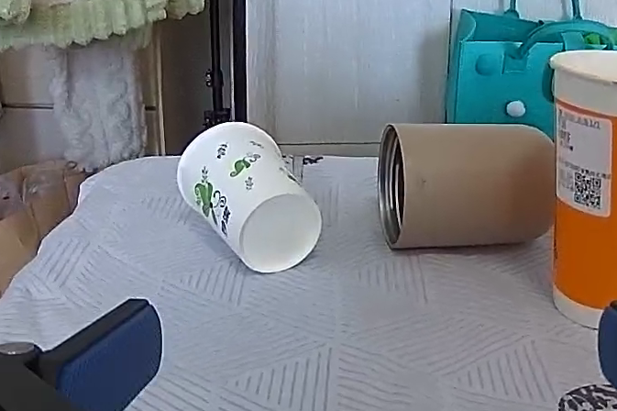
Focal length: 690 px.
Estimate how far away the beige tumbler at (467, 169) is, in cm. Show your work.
Physical size ~ 7.4 cm
Edges: (467, 124), (467, 246)
Apparent size = 246 - 124 = 122 px
Distance from the camera = focal length * physical size / apparent size = 690 * 7.4 / 122 = 41.9 cm
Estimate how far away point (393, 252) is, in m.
0.41
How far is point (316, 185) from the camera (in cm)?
50.3
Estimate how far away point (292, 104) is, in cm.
115.5
